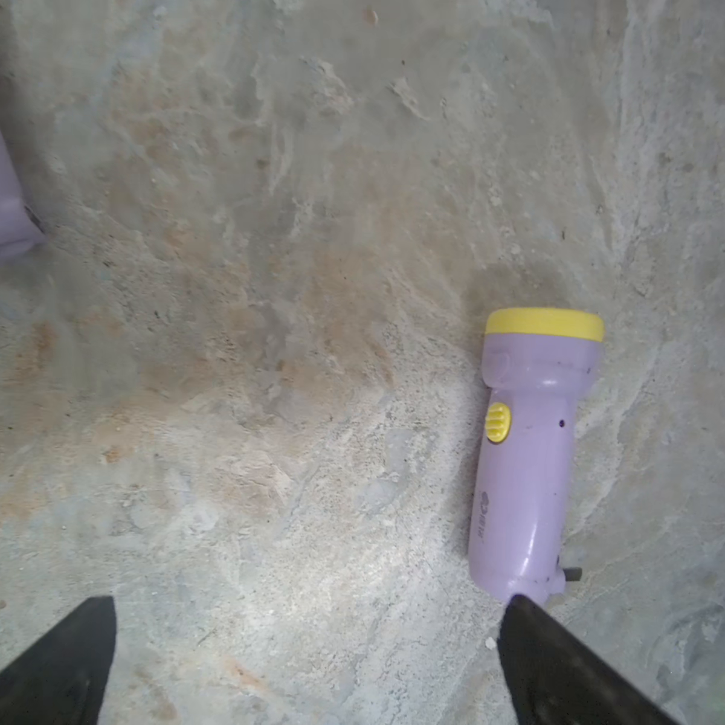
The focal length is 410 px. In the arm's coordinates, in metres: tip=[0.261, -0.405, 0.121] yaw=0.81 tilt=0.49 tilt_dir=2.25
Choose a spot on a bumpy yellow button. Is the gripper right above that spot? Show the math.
Bumpy yellow button: pixel (498, 421)
Spot straight below the gripper: (292, 491)
Error right in the image ≈ 0.094 m
Error up in the image ≈ 0.034 m
Image right, in the arm's axes = (cos(yaw), sin(yaw)) = (cos(0.81), sin(0.81)) = (0.689, 0.724)
Image up, in the arm's axes = (-sin(yaw), cos(yaw)) = (-0.724, 0.689)
Move = error right × image right + error up × image up = 0.094 × (0.689, 0.724) + 0.034 × (-0.724, 0.689) = (0.040, 0.091) m
New position = tip + move = (0.261, -0.405) + (0.040, 0.091) = (0.301, -0.314) m
Distance to move = √(0.040² + 0.091²) = 0.099 m
Lined up (within 0.02 m)? 0.099 ≥ 0.02, so no
